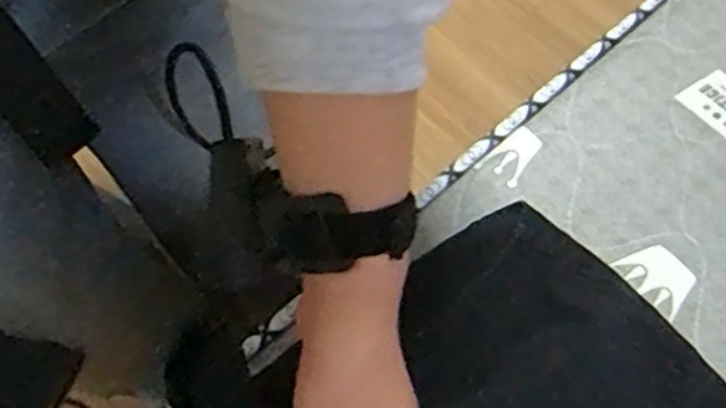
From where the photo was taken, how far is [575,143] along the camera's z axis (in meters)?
0.587

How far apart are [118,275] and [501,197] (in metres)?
0.268

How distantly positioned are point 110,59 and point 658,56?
411 mm

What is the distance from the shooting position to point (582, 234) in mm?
548

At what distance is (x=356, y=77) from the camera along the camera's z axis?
0.314 m

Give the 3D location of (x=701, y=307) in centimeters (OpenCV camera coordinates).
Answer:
(24.4, 7.6, 51.5)

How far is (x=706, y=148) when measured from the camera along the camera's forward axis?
56.2 cm

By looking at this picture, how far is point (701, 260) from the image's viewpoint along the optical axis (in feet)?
1.740

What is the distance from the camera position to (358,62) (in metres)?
0.308

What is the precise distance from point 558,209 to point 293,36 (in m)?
0.321

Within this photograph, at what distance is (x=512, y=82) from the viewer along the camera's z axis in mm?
1173

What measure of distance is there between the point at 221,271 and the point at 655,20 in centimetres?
40.4

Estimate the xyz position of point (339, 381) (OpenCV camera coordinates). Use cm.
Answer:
(-0.8, 8.1, 36.3)

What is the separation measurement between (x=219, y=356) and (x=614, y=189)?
308 millimetres

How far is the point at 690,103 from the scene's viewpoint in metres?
0.578

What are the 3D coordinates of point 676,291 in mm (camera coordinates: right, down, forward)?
(228, 65, 523)

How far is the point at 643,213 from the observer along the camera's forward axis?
55.2cm
